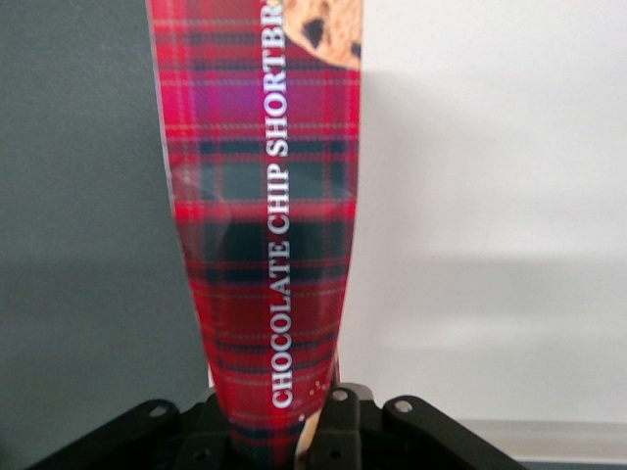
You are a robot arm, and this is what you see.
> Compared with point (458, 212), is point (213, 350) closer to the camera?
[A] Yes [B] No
[A] Yes
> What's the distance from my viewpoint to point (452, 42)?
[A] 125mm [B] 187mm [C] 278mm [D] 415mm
[B] 187mm
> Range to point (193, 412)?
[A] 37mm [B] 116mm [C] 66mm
[B] 116mm
